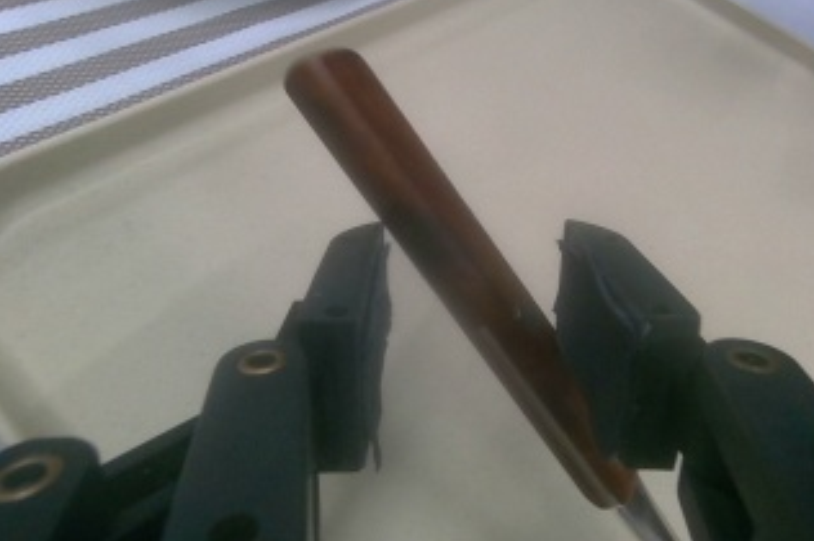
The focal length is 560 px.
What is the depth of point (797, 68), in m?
0.31
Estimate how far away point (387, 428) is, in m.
0.13
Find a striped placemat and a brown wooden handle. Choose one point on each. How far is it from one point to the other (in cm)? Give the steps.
Striped placemat: pixel (45, 21), depth ≈ 18.9 cm
Brown wooden handle: pixel (338, 94), depth ≈ 8.3 cm
Offset across the image ≈ 12.7 cm
Depth offset = 18.9 − 8.3 = 10.6 cm
Distance = √(offset across the image² + depth offset²) = √(12.7² + 10.6²) = 16.5 cm
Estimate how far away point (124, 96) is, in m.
0.18
